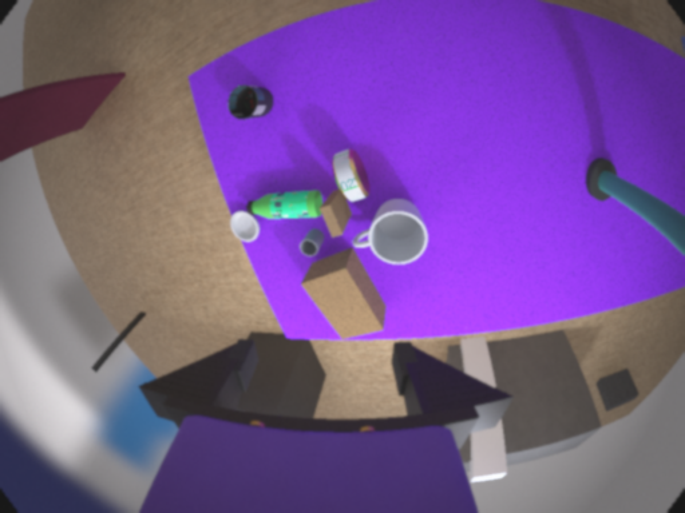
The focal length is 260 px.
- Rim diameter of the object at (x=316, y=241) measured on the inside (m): 0.033 m
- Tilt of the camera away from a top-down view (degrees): 34°
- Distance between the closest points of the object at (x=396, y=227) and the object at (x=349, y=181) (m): 0.033 m
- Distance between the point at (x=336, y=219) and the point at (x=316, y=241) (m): 0.102 m
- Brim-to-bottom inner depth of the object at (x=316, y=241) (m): 0.046 m
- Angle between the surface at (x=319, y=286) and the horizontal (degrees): 1°
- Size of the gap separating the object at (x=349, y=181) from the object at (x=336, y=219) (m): 0.020 m
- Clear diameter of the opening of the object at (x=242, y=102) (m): 0.059 m
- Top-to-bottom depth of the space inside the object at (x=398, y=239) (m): 0.078 m
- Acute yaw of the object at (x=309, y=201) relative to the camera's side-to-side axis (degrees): 6°
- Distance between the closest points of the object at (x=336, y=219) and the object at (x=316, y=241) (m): 0.059 m
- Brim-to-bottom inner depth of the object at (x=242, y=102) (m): 0.056 m
